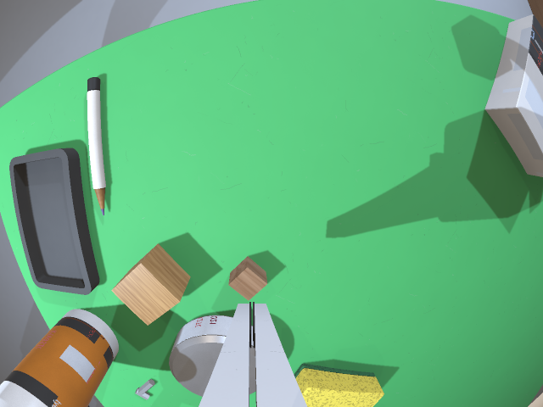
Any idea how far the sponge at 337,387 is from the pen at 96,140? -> Around 29.8cm.
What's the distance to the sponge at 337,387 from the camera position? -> 20.7cm or so.
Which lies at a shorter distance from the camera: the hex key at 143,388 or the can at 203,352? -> The can, it seems.
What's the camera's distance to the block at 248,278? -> 18.3cm from the camera.
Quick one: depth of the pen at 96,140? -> About 16.3cm.
